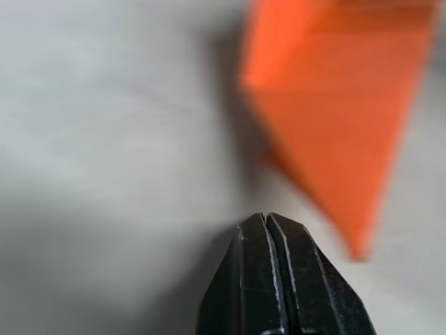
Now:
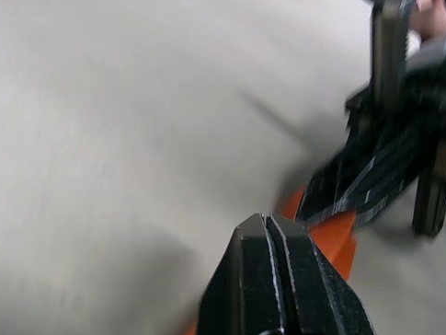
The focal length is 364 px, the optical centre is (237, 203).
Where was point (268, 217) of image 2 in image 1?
on the gripper
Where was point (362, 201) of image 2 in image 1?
moved
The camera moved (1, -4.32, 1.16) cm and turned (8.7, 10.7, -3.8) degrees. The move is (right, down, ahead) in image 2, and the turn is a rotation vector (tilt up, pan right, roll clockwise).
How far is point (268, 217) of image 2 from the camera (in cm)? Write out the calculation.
Match in image 1: it moves with the camera, so can't triangulate
Estimated depth ≈ 8.5 cm
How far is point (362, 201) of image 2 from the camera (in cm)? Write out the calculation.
Match in image 1: it moved, so can't triangulate
Estimated depth ≈ 13.4 cm
